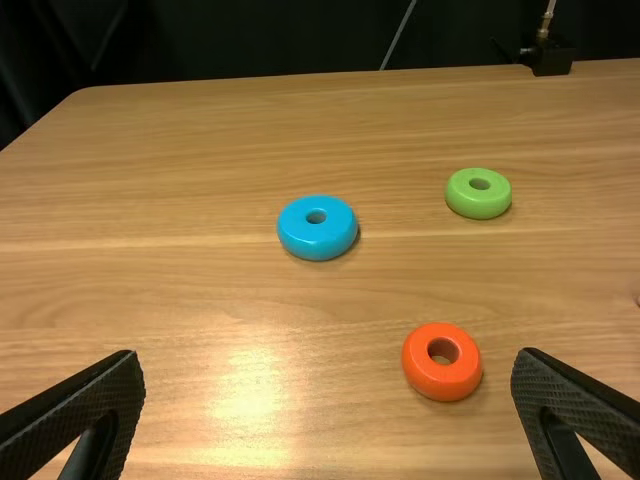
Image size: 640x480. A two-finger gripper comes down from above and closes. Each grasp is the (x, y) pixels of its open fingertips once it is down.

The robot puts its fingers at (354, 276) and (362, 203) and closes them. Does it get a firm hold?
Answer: No

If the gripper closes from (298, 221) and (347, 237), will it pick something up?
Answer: No

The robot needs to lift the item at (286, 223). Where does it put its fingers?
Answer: [[265, 238], [370, 228]]

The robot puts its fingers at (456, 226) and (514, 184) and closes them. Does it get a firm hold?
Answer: Yes

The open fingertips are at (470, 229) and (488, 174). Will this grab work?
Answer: Yes

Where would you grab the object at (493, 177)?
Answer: [[432, 190], [523, 208]]

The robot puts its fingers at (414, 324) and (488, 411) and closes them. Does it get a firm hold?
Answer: Yes

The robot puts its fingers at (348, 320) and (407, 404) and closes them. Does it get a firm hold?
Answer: No

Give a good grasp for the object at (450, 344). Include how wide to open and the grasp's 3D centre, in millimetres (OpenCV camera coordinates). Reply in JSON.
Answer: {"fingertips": [[384, 348], [499, 390]], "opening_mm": 64, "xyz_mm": [65, 73, 219]}

